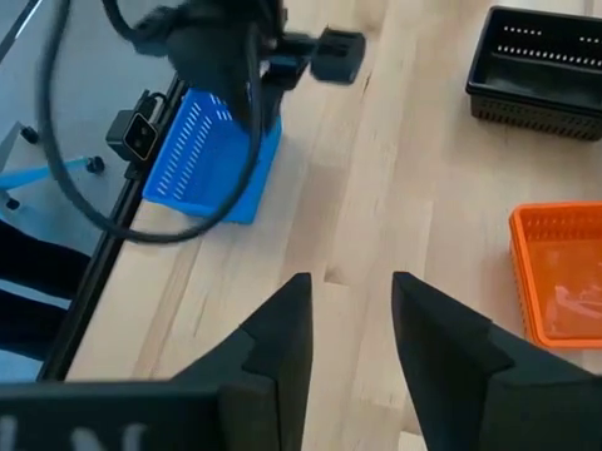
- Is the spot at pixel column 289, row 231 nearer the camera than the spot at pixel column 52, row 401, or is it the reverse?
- The spot at pixel column 52, row 401
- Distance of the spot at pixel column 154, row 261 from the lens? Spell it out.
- Forty-five centimetres
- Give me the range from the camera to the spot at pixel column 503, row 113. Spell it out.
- Forty-one centimetres
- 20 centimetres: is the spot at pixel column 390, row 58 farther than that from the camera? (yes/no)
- Yes
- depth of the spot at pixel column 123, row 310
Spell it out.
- Forty-three centimetres
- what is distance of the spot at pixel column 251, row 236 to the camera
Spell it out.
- Forty-four centimetres
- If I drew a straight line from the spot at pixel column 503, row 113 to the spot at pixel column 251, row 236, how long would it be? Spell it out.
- Twenty-nine centimetres
